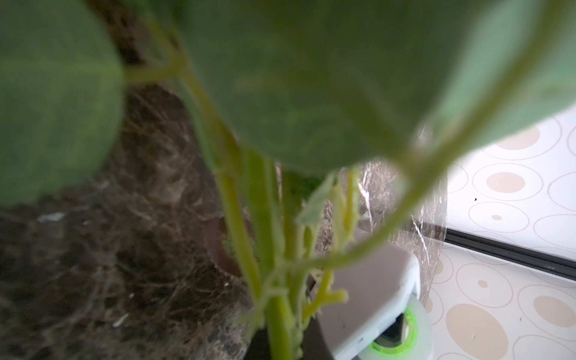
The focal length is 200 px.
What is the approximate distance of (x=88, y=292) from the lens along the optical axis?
0.193ft

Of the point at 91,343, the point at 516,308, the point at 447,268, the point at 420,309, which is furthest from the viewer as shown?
the point at 447,268

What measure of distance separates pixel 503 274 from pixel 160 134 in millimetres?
778

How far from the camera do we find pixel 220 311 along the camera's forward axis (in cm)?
9.0

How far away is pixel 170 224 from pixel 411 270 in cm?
13.9

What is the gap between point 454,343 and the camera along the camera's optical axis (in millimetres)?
463

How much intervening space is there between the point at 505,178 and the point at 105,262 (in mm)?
648

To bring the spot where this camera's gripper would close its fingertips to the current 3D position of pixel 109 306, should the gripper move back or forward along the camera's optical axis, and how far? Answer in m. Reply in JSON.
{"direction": "back", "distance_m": 0.033}

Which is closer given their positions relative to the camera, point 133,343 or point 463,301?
point 133,343

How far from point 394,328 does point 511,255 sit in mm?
649

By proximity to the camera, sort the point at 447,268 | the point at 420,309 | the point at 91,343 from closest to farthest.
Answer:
the point at 91,343, the point at 420,309, the point at 447,268

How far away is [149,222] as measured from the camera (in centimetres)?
6.7

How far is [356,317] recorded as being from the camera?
0.112 meters

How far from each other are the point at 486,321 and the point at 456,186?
11.70 inches

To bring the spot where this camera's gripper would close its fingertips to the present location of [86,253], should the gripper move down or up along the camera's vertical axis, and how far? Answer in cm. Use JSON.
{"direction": "up", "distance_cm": 3.1}

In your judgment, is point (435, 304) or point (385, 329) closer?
point (385, 329)

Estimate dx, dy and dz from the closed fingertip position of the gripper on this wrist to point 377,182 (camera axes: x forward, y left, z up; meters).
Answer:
(0.092, -0.086, 0.048)

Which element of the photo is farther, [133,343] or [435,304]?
[435,304]

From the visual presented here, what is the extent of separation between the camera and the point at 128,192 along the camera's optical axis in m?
0.062

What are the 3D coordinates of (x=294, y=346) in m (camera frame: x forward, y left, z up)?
(0.062, -0.003, -0.048)

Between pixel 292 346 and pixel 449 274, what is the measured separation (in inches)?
27.43

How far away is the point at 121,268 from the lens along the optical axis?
6.3cm

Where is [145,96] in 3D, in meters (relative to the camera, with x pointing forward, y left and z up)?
(0.062, 0.043, 0.024)

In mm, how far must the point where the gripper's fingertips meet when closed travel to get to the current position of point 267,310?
35

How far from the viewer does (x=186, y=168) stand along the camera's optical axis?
7.3 cm

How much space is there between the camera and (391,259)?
0.132 meters

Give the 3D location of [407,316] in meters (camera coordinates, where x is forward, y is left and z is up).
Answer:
(0.120, -0.074, -0.077)
